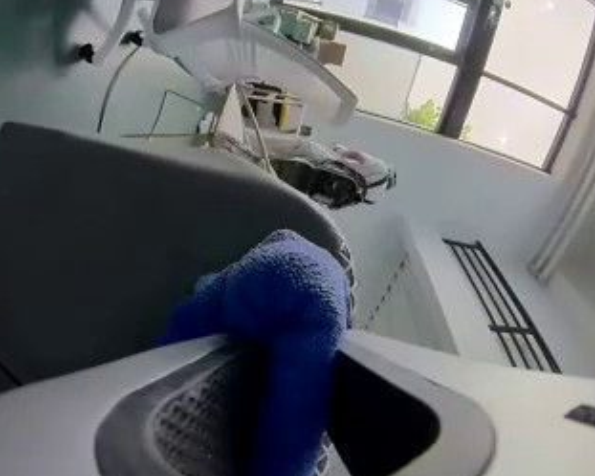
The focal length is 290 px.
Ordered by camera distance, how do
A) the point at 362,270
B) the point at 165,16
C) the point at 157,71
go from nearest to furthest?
the point at 165,16 < the point at 157,71 < the point at 362,270

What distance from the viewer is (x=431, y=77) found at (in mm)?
3032

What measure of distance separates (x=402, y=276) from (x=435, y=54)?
9.573 feet

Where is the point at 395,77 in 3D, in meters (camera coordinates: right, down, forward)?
(1.214, -1.921, 3.080)

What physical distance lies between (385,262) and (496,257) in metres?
1.670

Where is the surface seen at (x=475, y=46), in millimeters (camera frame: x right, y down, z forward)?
(2184, -2211, 2693)

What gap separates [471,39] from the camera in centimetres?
264.8

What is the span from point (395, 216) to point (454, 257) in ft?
3.051

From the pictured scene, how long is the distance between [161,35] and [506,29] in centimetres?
408.6

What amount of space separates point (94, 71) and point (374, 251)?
3.862 metres

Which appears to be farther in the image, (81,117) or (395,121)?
(395,121)

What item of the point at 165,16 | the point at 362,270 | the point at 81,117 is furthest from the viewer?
the point at 362,270

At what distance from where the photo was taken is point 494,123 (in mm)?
3194

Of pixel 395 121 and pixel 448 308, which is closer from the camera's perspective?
pixel 448 308

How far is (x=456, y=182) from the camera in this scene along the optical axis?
3.447m

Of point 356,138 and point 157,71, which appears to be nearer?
point 157,71

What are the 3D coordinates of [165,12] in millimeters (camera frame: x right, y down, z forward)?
(-314, -523, 515)

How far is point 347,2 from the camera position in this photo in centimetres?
263.9

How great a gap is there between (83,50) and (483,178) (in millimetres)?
4138

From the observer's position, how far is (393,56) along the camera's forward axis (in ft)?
9.651

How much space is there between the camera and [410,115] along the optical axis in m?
3.314

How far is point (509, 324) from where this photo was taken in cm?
268.3

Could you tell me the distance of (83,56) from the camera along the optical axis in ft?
2.245
